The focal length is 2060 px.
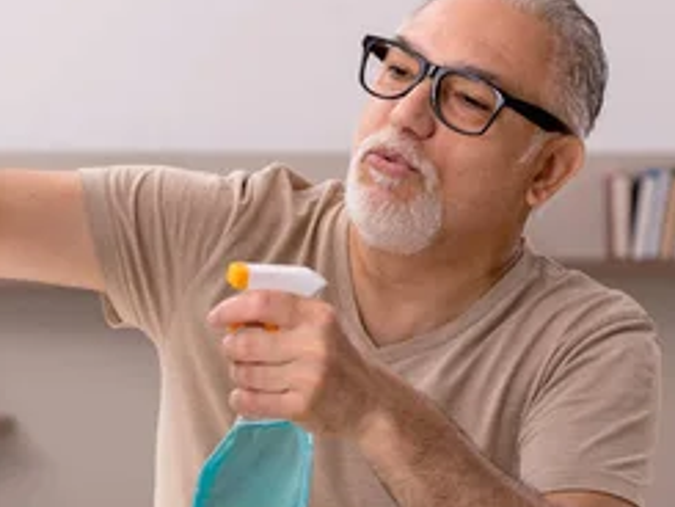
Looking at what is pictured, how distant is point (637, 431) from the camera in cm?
174

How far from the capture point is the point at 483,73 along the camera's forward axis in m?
1.91

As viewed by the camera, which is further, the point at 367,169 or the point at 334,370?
the point at 367,169

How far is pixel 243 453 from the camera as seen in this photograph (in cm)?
147

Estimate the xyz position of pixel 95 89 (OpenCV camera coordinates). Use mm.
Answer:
(-590, -400, 5062)

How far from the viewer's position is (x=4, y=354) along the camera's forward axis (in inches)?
197

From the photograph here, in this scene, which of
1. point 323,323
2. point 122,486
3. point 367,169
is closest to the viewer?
point 323,323

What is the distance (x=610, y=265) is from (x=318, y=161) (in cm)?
74

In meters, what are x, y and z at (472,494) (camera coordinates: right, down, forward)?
(0.10, 0.17, 1.49)

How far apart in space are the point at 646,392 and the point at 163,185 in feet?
1.55

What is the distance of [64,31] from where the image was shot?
16.6 ft

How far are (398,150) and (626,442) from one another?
35cm

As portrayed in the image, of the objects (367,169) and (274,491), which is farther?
(367,169)

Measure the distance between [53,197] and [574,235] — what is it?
10.7 feet

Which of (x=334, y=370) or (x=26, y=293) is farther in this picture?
(x=26, y=293)

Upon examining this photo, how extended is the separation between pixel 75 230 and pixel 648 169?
325 centimetres

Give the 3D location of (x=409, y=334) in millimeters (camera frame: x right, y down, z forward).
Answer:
(66, 75, 1895)

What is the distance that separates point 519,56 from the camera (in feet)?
6.33

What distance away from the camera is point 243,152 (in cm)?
501

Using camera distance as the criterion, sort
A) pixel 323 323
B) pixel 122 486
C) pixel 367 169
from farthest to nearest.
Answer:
pixel 122 486 > pixel 367 169 > pixel 323 323

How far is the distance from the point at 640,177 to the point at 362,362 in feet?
11.7

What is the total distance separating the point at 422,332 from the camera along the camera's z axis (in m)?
1.89

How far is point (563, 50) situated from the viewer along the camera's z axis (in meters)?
1.96
